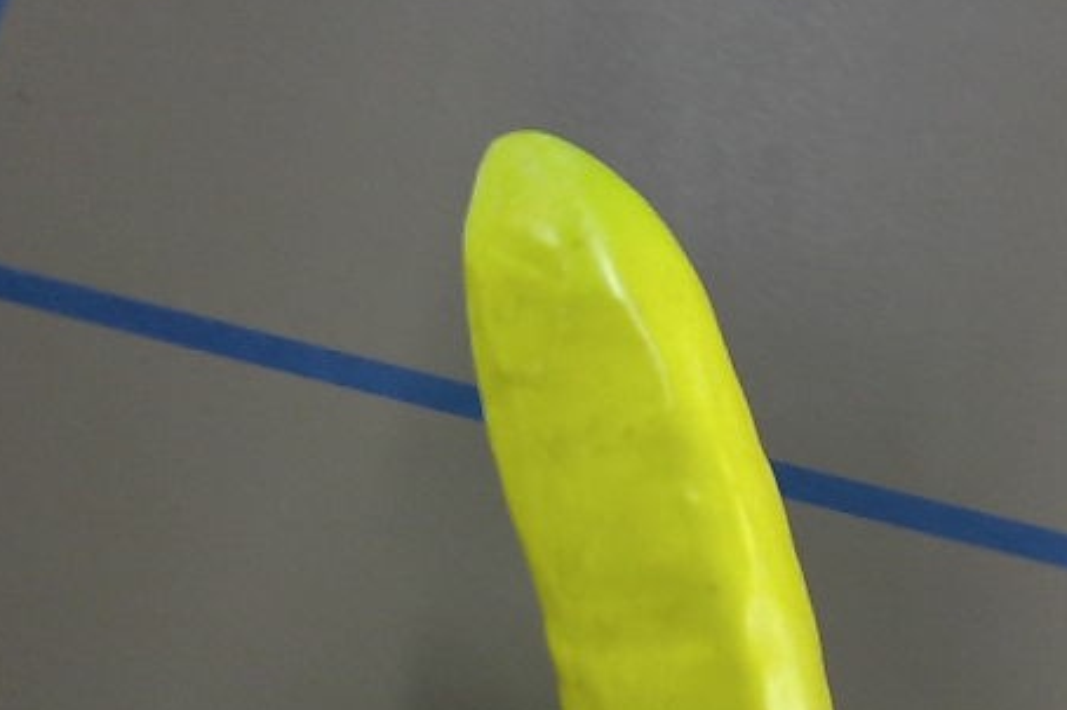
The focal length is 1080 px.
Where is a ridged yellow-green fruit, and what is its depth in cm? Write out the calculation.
Position in the image: (647, 511)
Edges: (532, 570), (783, 516)
Span in pixels = √((783 - 532)² + (570 - 516)²) = 257 px
Physical span ≈ 3.8 cm
Distance from the camera = focal length · physical span / span in pixels = 1080 · 3.8 / 257 = 16.0 cm
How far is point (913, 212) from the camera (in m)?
0.341
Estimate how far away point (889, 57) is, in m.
0.352
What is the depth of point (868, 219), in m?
0.340
